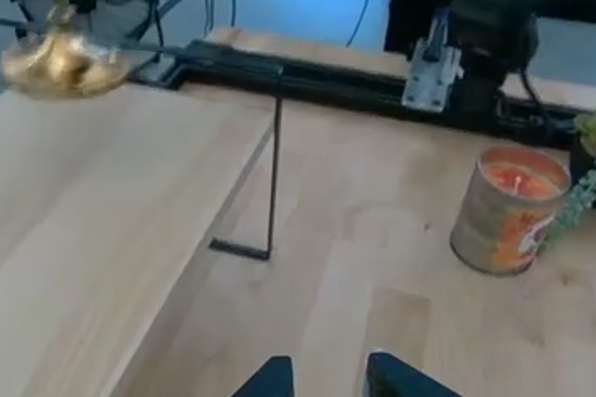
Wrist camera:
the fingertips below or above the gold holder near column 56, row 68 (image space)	below
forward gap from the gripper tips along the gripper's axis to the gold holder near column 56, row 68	22.6cm
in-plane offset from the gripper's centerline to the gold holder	left: 13.3cm, up: 6.3cm
